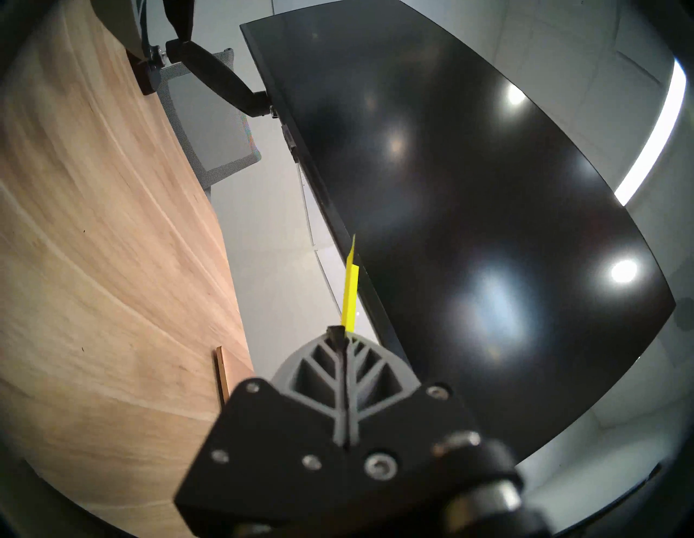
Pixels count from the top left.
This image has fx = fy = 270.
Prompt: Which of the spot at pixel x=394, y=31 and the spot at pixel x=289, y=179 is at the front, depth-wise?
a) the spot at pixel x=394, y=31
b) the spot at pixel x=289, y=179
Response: a

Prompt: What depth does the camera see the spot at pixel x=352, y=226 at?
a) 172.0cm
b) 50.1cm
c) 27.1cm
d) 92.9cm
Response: c

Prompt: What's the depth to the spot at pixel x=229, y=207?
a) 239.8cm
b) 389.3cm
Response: a

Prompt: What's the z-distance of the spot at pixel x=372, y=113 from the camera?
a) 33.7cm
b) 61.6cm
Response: a

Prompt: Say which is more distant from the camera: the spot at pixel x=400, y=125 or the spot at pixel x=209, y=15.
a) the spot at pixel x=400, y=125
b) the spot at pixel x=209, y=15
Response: b

